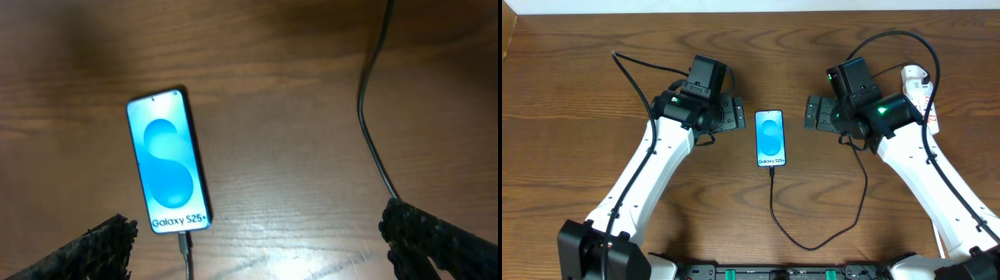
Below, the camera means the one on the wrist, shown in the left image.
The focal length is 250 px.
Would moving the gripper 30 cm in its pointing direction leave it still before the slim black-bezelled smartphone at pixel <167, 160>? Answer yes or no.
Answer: No
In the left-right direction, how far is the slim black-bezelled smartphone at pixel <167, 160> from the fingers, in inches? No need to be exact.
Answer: left: 4
